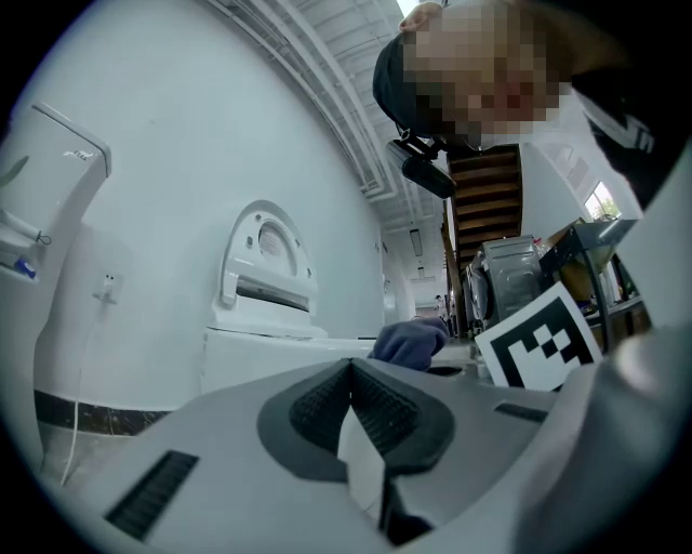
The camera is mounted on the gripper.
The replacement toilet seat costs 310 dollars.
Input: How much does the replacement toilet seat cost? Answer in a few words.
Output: 310 dollars
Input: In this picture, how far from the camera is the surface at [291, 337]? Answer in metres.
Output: Approximately 0.463 meters.
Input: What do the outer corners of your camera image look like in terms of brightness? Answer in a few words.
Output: Very dark, almost black
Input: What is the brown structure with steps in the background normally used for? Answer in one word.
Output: Climbing
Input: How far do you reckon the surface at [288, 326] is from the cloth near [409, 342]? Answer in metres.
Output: They're about 0.408 meters apart.
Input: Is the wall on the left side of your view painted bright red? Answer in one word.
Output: No
